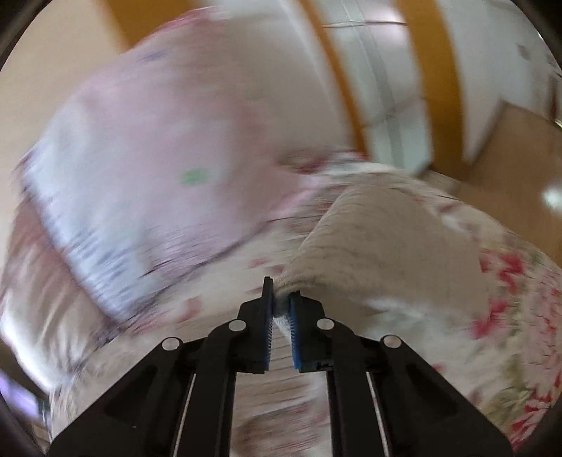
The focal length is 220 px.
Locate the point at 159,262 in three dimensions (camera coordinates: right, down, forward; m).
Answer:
(-0.186, 0.053, 0.293)

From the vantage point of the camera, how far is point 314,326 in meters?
0.077

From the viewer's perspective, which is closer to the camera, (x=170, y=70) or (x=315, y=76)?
(x=170, y=70)

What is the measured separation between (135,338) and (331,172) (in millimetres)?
461

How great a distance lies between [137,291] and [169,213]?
0.157 m

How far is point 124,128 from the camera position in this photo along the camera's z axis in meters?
0.213

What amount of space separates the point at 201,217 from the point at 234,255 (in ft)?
0.288

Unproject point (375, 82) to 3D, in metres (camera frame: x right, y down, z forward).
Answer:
(0.491, -0.755, 0.855)

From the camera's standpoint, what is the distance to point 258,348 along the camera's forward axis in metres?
0.070

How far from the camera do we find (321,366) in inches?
2.55

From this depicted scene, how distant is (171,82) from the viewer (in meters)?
0.220

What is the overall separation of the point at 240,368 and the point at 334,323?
4.0cm

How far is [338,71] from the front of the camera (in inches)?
16.16

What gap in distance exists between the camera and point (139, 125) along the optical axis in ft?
0.721

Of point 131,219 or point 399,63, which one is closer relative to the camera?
point 131,219

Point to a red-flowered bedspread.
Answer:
[509,316]

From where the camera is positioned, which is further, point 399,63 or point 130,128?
point 399,63

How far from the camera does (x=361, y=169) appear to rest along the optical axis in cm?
36.5
